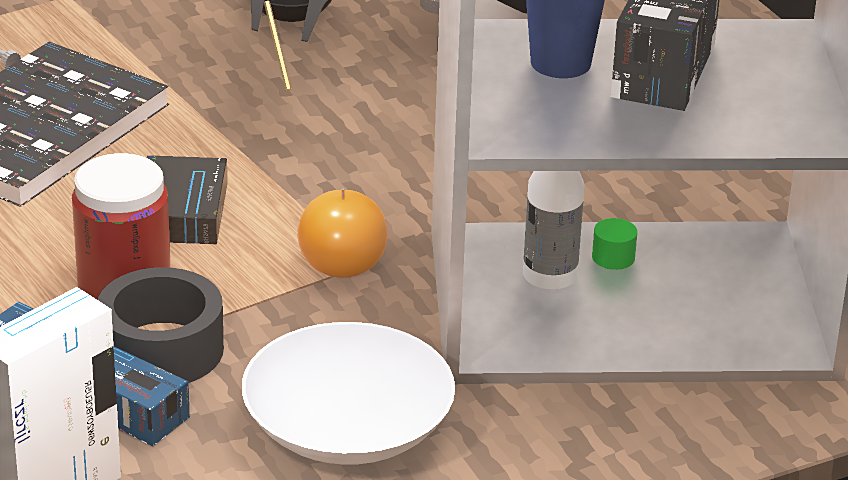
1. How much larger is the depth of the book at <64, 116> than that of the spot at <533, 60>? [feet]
1.0 ft
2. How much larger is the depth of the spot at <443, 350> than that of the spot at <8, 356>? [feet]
0.9 ft
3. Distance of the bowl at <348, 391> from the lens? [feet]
6.5 ft
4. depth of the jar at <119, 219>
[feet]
6.6 ft
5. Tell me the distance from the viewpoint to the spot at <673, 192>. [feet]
7.4 ft
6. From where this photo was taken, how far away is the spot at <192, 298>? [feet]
6.6 ft
